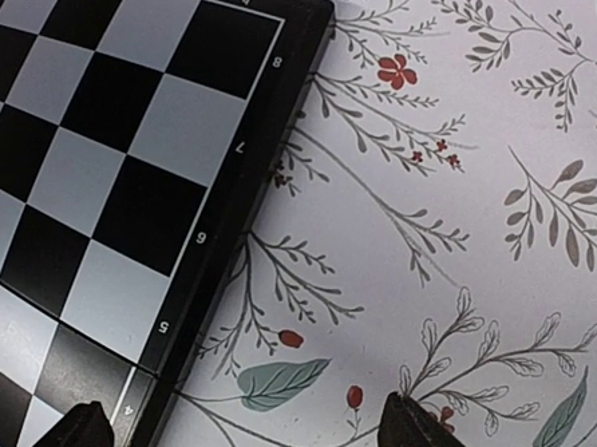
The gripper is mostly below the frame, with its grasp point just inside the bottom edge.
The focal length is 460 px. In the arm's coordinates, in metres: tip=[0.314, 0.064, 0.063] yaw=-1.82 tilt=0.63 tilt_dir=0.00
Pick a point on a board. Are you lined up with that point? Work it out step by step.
Board: pixel (51, 127)
Spot straight below the gripper: (270, 372)
Error right in the image ≈ -0.078 m
Error up in the image ≈ 0.088 m
Image right, in the arm's axes = (cos(yaw), sin(yaw)) = (cos(-1.82), sin(-1.82)) = (-0.247, -0.969)
Image up, in the arm's axes = (-sin(yaw), cos(yaw)) = (0.969, -0.247)
Move = error right × image right + error up × image up = -0.078 × (-0.247, -0.969) + 0.088 × (0.969, -0.247) = (0.105, 0.054) m
Target = tip + move = (0.314, 0.064) + (0.105, 0.054) = (0.419, 0.118) m
Length of the move = √(0.105² + 0.054²) = 0.118 m
Lined up (within 0.02 m)? 0.118 ≥ 0.02, so no
